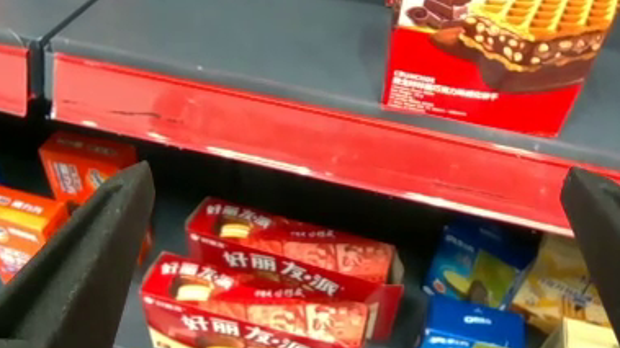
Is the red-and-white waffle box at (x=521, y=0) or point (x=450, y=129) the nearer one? The red-and-white waffle box at (x=521, y=0).
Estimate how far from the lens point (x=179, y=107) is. Roughly 0.309 meters.
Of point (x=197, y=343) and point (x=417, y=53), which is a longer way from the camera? Point (x=197, y=343).
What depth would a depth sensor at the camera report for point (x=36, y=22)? Roughly 0.338 meters.
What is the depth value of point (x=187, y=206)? Roughly 0.766 meters.
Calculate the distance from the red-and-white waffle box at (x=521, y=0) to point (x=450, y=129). Roughly 0.075 meters.
